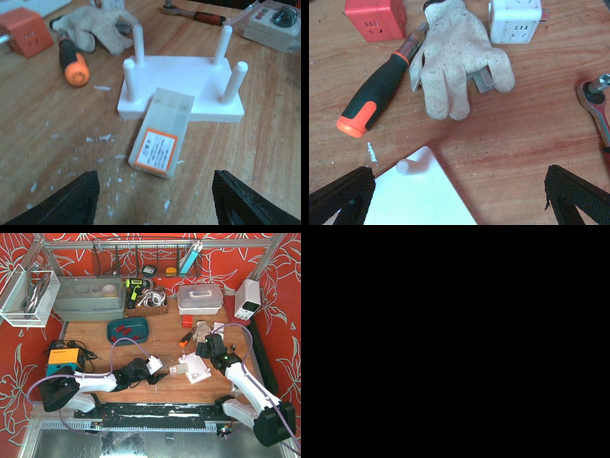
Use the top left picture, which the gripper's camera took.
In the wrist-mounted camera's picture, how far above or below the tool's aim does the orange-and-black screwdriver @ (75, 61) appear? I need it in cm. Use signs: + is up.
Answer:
+2.9
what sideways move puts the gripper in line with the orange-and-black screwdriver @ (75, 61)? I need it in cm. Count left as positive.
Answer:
+11.4
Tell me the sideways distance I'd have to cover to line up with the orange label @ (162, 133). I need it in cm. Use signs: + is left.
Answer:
-0.8
